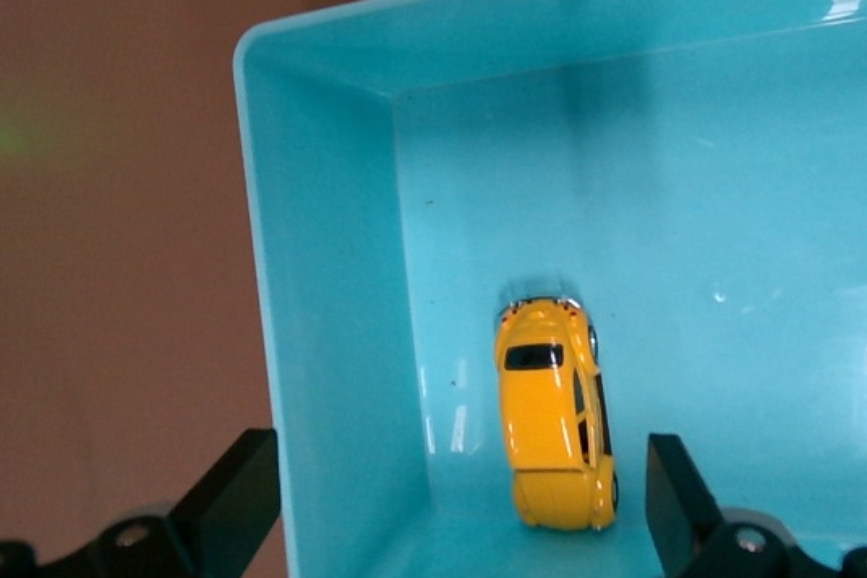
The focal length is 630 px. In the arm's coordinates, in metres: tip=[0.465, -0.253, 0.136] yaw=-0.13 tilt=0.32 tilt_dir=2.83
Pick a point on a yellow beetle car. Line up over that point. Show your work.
Yellow beetle car: pixel (546, 347)
Going straight down, the gripper lands at: (562, 342)
Error right in the image ≈ -0.007 m
Error up in the image ≈ -0.003 m
Image right, in the arm's axes = (cos(yaw), sin(yaw)) = (cos(-0.13), sin(-0.13)) = (0.992, -0.130)
Image up, in the arm's axes = (-sin(yaw), cos(yaw)) = (0.130, 0.992)
Move = error right × image right + error up × image up = -0.007 × (0.992, -0.130) + (-0.003) × (0.130, 0.992) = (-0.007, -0.002) m
Target = tip + move = (0.465, -0.253) + (-0.007, -0.002) = (0.458, -0.255) m
Length of the move = √((-0.007)² + (-0.002)²) = 0.007 m
Lined up before moving (within 0.02 m)? 0.007 < 0.02, so yes
